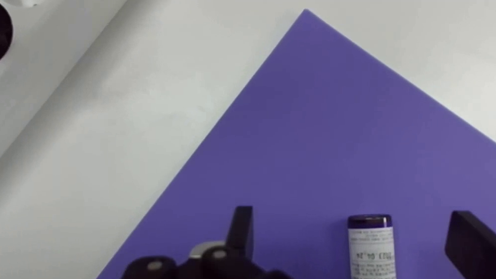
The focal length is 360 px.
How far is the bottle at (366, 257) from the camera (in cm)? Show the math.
Physical size ≈ 2.4 cm
Edges: (349, 259), (395, 256)
Size in pixels = √((395 − 349)² + (259 − 256)²) = 46 px
Distance = focal length × physical size / size in pixels = 360 × 2.4 / 46 = 18.8 cm
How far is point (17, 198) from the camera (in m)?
0.221
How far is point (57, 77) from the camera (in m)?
0.220
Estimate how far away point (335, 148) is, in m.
0.218
